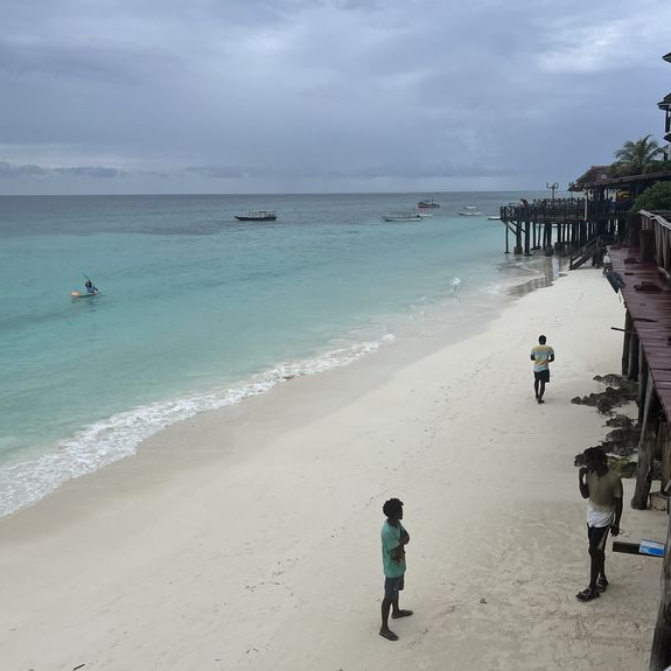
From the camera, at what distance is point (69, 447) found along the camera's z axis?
14512 millimetres

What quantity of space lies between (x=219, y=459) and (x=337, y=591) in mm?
5589

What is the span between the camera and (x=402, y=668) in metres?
6.76

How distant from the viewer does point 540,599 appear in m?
7.59

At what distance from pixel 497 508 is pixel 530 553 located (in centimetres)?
140

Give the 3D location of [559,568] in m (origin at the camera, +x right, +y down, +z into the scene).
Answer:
(2.79, 2.91, 8.19)

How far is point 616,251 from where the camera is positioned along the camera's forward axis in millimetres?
15143

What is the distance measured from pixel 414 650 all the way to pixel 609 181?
34232 millimetres

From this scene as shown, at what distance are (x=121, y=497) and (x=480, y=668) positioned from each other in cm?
736

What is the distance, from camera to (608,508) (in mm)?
7196

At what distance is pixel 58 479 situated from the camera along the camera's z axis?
1277 centimetres

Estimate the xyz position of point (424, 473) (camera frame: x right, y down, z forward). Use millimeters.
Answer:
(1560, 2420, 11577)

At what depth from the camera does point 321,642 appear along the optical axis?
7.29m

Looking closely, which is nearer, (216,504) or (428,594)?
(428,594)

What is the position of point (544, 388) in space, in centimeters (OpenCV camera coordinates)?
(477, 120, 1501)

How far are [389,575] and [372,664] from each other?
2.91ft

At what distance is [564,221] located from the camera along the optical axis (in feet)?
143

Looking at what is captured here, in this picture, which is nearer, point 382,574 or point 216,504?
point 382,574

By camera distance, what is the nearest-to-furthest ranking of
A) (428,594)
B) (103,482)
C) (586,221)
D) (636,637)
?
1. (636,637)
2. (428,594)
3. (103,482)
4. (586,221)

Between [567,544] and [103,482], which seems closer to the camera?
[567,544]

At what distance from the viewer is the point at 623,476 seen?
10403 millimetres

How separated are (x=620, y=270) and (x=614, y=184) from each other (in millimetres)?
28966

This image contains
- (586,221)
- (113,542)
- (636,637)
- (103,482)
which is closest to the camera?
(636,637)
